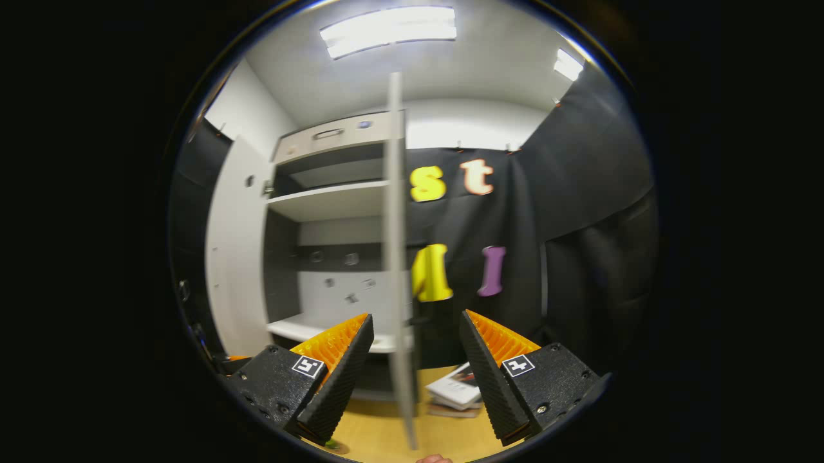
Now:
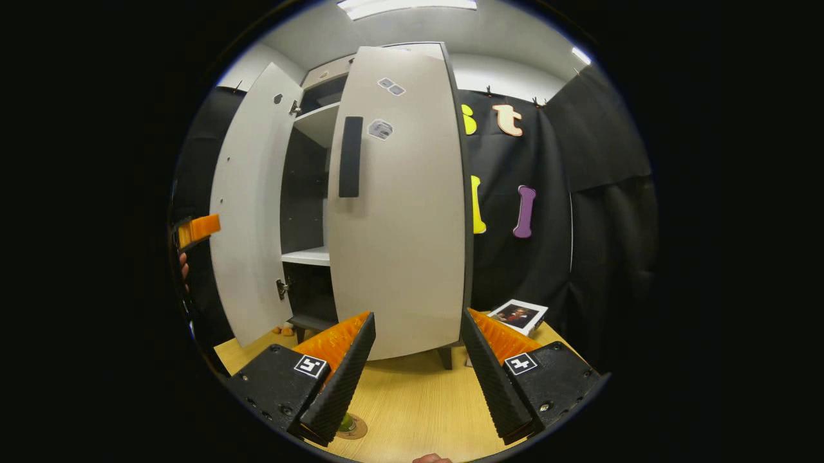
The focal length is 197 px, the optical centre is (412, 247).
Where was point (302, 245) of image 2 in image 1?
[284, 316]
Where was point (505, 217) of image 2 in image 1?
[471, 280]
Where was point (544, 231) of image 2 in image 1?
[513, 286]
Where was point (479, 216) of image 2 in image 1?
[444, 283]
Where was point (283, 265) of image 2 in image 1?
[270, 334]
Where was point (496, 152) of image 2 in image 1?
[462, 216]
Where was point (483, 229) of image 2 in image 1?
[448, 295]
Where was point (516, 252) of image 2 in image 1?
[484, 311]
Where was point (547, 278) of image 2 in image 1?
[520, 328]
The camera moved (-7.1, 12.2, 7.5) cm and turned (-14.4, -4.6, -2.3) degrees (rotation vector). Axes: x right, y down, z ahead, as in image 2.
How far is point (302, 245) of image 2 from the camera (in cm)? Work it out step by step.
In image 1: (284, 316)
Lens distortion: too large to triangulate
Depth ≈ 59.2 cm
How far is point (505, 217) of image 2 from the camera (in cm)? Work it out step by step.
In image 1: (471, 280)
Lens distortion: too large to triangulate
Depth ≈ 78.4 cm
